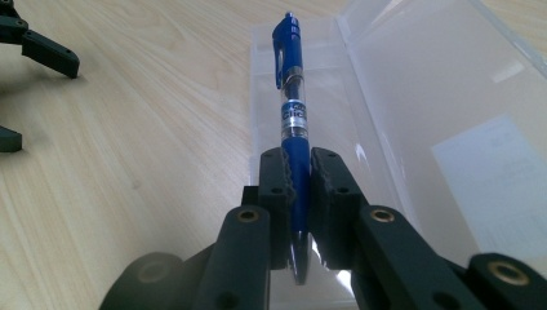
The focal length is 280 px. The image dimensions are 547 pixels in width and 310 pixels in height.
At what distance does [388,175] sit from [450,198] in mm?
33

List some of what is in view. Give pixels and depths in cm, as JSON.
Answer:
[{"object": "pale label", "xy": [496, 175], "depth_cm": 11.3}, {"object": "blue pen", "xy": [293, 129], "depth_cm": 9.9}]

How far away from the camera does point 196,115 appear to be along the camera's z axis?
20.6 centimetres

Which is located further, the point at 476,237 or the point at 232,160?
the point at 232,160

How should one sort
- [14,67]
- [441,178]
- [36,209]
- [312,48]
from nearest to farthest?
[441,178]
[36,209]
[312,48]
[14,67]

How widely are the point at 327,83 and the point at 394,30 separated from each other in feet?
0.200

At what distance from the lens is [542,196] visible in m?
0.100

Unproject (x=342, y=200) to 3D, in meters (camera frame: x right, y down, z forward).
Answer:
(0.017, 0.011, 0.069)

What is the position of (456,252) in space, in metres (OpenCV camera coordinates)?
(0.087, 0.046, 0.132)

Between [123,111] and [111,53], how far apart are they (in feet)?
0.297

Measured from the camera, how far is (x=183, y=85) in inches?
8.98

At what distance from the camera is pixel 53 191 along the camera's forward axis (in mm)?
176

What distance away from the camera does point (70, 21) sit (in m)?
0.313

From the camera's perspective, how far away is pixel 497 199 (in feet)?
0.357

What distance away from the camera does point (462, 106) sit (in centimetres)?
14.8

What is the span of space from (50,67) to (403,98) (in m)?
0.284

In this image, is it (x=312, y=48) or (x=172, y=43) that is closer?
(x=312, y=48)

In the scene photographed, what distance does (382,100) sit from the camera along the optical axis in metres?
0.194
